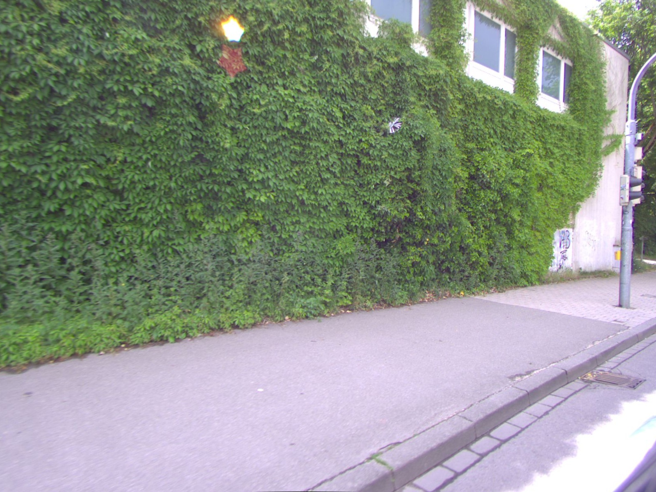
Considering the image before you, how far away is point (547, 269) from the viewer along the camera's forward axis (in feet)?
40.5

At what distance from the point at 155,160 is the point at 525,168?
9.67 m

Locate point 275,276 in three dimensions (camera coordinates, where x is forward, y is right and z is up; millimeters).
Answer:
(6636, -870, -485)

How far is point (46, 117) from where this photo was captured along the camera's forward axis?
4.87 metres

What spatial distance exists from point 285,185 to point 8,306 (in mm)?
3973

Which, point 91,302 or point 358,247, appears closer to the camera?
point 91,302

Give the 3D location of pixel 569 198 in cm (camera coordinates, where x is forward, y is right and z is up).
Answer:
(1356, 777, 149)

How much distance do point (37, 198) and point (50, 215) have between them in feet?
1.27

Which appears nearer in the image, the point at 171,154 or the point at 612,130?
the point at 171,154

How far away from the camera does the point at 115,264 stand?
16.7 ft

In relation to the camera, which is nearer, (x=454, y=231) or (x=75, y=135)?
(x=75, y=135)

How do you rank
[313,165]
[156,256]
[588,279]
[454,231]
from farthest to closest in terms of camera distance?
[588,279] > [454,231] > [313,165] > [156,256]

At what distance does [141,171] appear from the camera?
5.28m

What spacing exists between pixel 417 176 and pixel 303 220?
264 cm

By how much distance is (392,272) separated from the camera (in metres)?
7.84

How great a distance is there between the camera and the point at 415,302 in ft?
25.7

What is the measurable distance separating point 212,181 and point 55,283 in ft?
7.80

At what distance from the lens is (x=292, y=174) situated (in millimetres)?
6895

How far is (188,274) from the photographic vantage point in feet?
18.3

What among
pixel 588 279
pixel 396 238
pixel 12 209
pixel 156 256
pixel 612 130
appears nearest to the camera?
pixel 12 209

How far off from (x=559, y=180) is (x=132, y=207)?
12462 mm

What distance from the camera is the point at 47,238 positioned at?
4.67m

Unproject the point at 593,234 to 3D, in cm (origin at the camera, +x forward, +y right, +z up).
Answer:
(1546, 971, 42)
